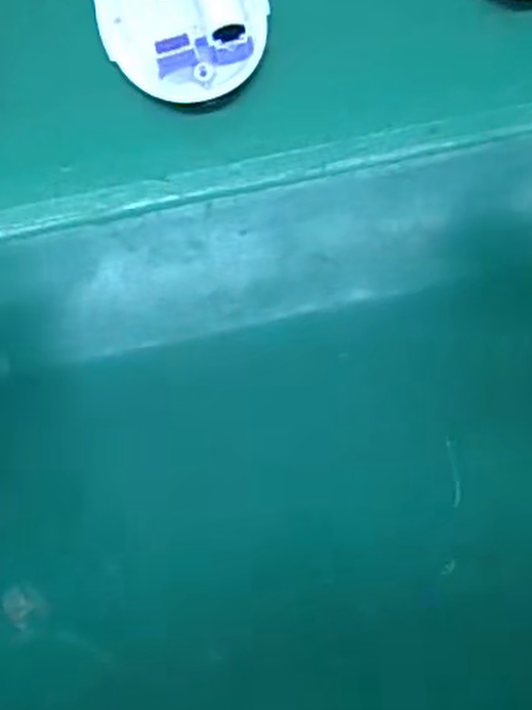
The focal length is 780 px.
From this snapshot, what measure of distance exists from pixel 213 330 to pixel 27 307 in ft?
0.23

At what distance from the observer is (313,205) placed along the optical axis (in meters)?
0.29

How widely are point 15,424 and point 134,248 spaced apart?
7.9 cm

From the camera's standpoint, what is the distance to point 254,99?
1.014ft

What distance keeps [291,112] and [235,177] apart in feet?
0.11

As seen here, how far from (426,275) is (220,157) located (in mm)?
92

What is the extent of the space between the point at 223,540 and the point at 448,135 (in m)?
0.18

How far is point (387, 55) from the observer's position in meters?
0.31

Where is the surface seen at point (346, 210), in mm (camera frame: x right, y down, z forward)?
(30, -54, 291)

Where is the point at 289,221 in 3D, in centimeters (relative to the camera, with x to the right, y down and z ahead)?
(0.9, -4.9, 29.1)

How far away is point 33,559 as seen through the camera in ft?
0.95

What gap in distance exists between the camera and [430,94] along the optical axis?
0.31 meters

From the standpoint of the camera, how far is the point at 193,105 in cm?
30.5

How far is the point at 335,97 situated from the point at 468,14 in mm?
61

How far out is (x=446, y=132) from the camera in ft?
1.00

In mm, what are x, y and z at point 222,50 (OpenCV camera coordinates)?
(-16, -112, 292)

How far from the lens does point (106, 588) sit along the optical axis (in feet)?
0.94

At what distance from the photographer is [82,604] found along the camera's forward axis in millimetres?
287
